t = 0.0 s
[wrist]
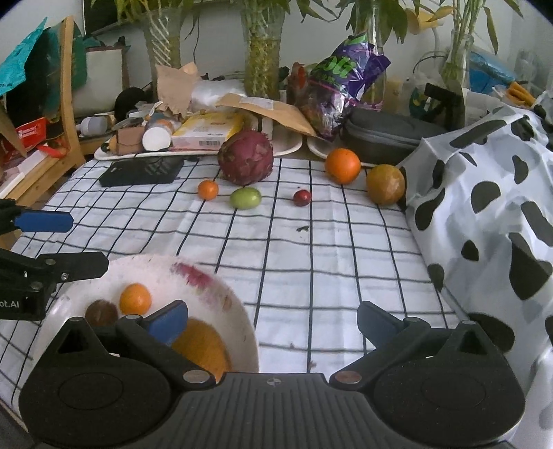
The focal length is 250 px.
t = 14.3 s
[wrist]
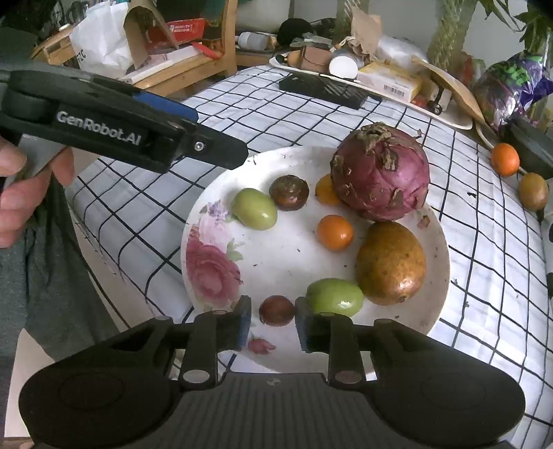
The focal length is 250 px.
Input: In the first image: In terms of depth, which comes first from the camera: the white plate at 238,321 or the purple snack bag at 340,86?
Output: the white plate
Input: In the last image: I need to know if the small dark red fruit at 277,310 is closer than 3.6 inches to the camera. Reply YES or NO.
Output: NO
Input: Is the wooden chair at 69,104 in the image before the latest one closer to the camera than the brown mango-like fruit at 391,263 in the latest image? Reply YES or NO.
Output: NO
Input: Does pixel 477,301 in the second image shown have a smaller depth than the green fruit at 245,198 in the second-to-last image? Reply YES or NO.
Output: YES
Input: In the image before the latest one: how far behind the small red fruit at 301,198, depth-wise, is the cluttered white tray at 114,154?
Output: approximately 4.3 inches
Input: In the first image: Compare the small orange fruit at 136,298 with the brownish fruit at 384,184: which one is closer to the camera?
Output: the small orange fruit
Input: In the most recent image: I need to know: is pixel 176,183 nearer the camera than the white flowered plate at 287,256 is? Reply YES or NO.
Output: NO
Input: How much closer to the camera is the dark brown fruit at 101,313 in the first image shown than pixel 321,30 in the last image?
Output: 17.4 inches
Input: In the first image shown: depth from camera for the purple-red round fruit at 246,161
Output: approximately 12.4 inches
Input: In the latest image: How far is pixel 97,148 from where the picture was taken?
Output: approximately 2.8 inches
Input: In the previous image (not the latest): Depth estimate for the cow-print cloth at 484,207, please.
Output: approximately 9.3 inches
